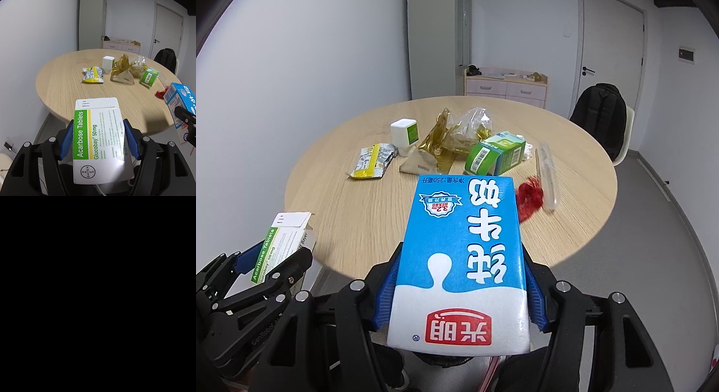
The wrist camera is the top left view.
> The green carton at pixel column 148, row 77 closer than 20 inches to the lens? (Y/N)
Y.
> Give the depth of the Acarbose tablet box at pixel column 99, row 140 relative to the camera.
3.6 inches.
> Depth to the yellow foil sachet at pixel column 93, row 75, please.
12.5 inches.
